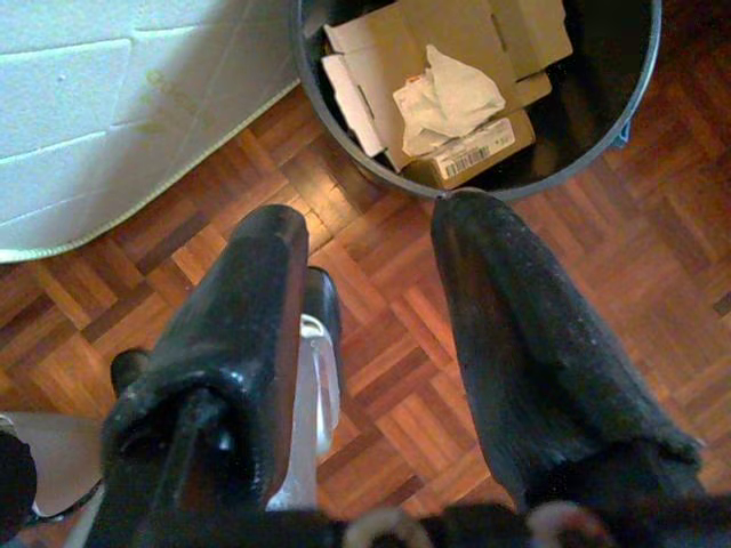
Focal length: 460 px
### how about point (559, 77), is it farther than 60 cm from the camera
A. No
B. Yes
A

### what is distance of point (420, 344) to the camera
A. 104.1 cm
B. 262.8 cm
C. 65.5 cm
D. 165.4 cm
C

### Point (78, 117): less than 18 cm from camera?
A. No
B. Yes
A

### If I'm looking through this camera, how far away is point (463, 33)?
A. 82.3 cm
B. 27.4 cm
C. 47.5 cm
C

### Compute the depth of point (102, 61) in camera coordinates.
A. 89.7 cm
B. 144.4 cm
C. 34.6 cm
D. 55.7 cm
C

### What depth would a depth sensor at the camera report for point (507, 126)?
A. 47.2 cm
B. 432.1 cm
C. 206.5 cm
D. 98.7 cm
A

### From this vantage point, how far off is point (324, 188)?
A. 63.9 cm
B. 40.7 cm
A

